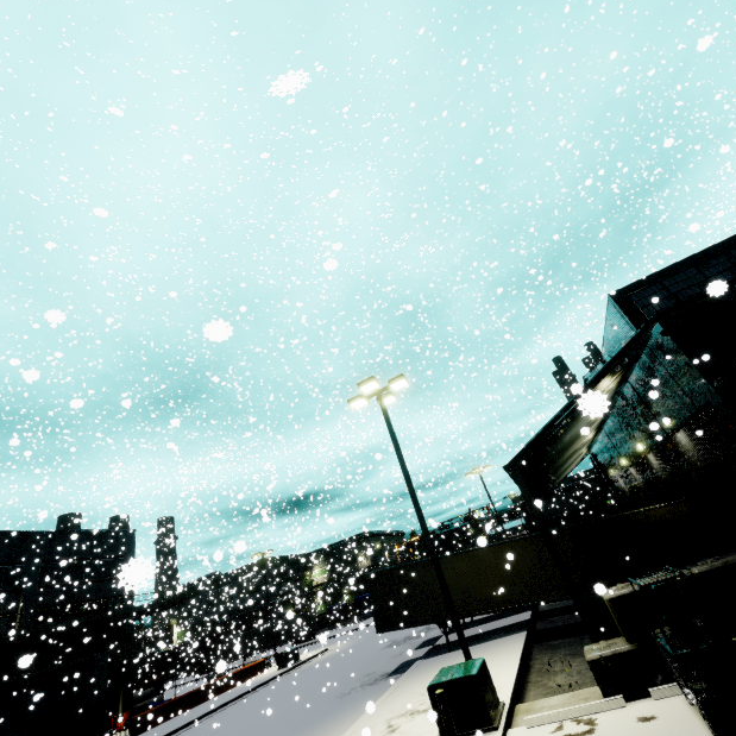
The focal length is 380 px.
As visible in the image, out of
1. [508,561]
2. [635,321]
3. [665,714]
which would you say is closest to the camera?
[665,714]

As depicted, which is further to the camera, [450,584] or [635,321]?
[450,584]

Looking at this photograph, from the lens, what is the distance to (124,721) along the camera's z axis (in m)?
29.4

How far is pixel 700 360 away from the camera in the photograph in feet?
34.6

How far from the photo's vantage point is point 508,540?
18.1 m

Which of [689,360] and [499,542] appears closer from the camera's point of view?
[689,360]

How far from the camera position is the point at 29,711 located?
2045 cm

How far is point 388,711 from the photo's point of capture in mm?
12296

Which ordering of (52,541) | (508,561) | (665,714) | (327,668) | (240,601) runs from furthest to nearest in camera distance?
1. (240,601)
2. (52,541)
3. (327,668)
4. (508,561)
5. (665,714)

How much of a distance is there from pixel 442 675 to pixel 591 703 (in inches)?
132

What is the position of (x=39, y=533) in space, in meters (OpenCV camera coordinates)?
(-26.28, 13.30, 30.79)

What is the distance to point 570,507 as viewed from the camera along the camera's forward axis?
70716 mm

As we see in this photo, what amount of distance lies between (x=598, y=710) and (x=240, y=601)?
276ft

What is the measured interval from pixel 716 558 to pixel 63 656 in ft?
134

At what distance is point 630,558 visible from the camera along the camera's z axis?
16.1 m

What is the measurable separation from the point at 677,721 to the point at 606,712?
1517mm

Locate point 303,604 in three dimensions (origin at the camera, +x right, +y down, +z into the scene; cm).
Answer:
(-1314, 4902, 7884)

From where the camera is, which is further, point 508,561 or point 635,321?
point 508,561

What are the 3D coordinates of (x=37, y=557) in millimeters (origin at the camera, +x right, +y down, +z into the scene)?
(-25766, 14800, 29972)

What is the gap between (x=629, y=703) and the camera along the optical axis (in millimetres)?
8075

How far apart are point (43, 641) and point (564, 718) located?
36.7m

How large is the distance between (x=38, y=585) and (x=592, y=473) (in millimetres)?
79187

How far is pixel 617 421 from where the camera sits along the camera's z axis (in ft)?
67.5
